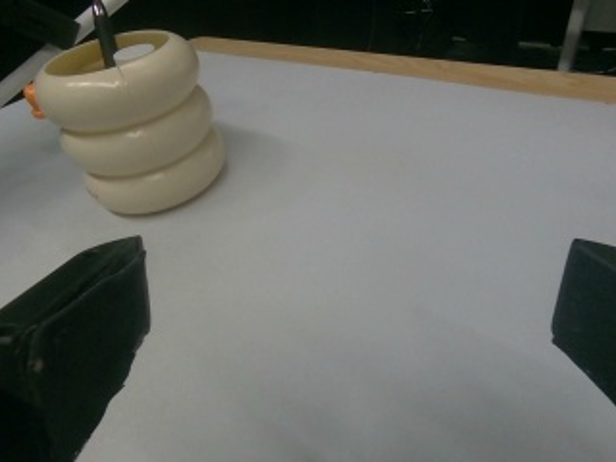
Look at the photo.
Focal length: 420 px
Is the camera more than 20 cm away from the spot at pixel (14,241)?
yes
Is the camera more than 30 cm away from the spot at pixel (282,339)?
no
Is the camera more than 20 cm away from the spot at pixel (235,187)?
yes
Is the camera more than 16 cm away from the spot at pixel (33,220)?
yes
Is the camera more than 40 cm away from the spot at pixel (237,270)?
no
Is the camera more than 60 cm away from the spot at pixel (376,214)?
no
